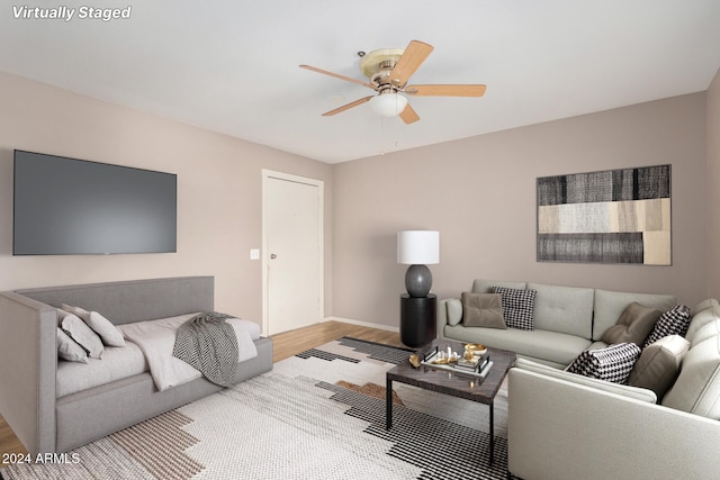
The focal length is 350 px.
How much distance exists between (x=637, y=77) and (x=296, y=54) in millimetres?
2602

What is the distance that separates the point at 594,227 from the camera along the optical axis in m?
3.47

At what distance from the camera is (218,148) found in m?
4.04

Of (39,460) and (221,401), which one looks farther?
(221,401)

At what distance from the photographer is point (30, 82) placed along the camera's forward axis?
272 centimetres

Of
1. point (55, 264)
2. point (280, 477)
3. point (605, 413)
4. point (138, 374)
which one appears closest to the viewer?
point (605, 413)

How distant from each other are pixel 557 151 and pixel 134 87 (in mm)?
4014

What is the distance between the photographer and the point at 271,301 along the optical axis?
15.3 feet

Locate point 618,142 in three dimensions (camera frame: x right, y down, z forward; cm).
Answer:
(248, -94, 333)

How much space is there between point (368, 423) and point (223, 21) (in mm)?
2647

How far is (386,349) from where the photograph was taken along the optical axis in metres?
4.00

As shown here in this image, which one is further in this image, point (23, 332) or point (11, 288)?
point (11, 288)

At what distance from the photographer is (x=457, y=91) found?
221 centimetres

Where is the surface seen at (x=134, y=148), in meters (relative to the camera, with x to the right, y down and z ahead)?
(-2.16, -0.87, 3.32)

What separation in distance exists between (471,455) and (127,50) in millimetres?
3316

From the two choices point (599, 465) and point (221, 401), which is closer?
point (599, 465)

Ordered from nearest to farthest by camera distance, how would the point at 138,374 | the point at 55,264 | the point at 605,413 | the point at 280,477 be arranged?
the point at 605,413
the point at 280,477
the point at 138,374
the point at 55,264

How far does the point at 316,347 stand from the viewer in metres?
4.02

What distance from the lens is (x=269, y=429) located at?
7.38 feet

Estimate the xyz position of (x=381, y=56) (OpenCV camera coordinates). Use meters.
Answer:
(0.14, -1.17, 2.22)

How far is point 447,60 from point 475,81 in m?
0.46

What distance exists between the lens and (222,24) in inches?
79.7

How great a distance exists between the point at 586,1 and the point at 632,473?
87.9 inches
